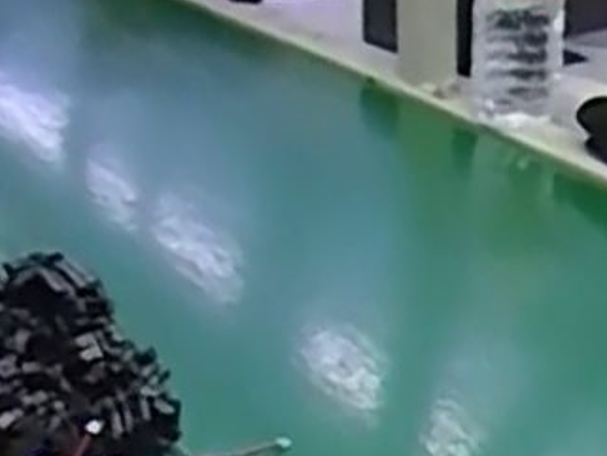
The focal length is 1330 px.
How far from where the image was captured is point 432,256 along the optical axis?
1.222 metres

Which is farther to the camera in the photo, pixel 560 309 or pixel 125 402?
pixel 560 309

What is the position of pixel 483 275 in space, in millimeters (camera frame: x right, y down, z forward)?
(165, 43, 1210)

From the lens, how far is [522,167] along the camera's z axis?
3.492 feet

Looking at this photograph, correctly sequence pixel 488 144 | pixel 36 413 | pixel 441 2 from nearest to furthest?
pixel 36 413 → pixel 488 144 → pixel 441 2

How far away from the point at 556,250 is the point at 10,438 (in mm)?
683

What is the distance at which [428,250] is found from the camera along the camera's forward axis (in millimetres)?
1231

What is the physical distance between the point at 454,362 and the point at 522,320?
0.277ft

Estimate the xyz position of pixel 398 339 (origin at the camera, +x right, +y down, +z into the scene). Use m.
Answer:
(0.091, 0.108, 1.276)

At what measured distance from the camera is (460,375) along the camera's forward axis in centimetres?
128.7

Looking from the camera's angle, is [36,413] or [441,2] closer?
[36,413]

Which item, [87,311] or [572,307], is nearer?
[87,311]

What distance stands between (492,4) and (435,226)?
0.226m

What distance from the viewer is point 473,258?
1201 mm

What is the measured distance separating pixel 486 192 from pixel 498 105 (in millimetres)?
74

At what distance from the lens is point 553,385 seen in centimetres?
127.2

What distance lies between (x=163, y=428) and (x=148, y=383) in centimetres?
2.1

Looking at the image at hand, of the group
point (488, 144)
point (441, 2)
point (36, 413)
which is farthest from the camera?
point (441, 2)

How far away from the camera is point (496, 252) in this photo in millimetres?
1177

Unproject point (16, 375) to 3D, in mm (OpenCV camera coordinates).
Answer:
(-127, 66, 596)

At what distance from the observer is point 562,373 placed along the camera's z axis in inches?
49.79

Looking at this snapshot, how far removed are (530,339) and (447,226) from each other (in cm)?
15.0

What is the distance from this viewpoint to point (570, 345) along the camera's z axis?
4.069 ft
